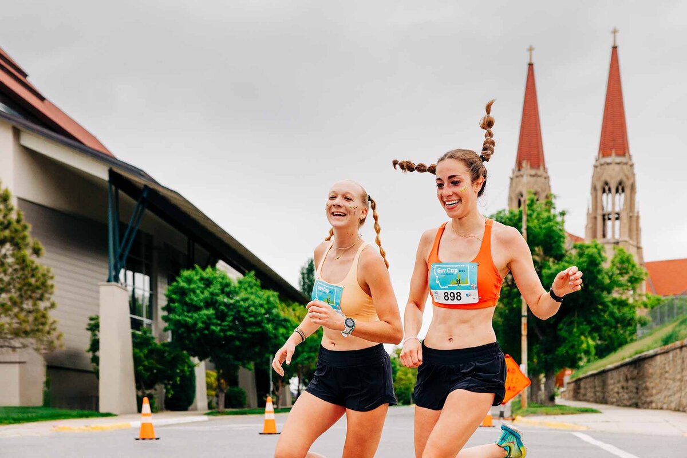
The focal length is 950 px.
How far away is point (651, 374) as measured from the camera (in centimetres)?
3619

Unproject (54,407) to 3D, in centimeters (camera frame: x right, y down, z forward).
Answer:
(-1103, 682, 3616)

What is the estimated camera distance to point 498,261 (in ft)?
16.9

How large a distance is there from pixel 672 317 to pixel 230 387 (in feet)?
87.3

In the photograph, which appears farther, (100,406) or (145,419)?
(100,406)

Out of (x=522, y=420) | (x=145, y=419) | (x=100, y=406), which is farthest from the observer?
(x=100, y=406)

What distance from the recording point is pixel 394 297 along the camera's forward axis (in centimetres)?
548

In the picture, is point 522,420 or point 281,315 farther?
point 281,315

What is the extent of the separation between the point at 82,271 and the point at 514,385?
24.2m

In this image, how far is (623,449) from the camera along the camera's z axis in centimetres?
1431

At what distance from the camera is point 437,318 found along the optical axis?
5.17 metres

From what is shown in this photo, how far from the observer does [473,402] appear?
16.0 ft

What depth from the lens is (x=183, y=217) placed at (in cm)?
4238

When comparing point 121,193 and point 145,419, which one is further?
point 121,193

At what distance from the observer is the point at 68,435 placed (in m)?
19.2

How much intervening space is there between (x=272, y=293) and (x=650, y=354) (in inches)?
666

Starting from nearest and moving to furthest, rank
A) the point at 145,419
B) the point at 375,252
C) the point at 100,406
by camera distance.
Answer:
the point at 375,252, the point at 145,419, the point at 100,406

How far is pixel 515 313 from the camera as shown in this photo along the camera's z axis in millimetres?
43344

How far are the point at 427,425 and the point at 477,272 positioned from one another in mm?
863

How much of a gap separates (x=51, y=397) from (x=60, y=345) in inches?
152

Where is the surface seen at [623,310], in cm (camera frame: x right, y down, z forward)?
(1238, 360, 4191)

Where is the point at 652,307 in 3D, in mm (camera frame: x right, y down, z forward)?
(16607, 4225, 50906)

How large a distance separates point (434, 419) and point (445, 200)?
1.20 m
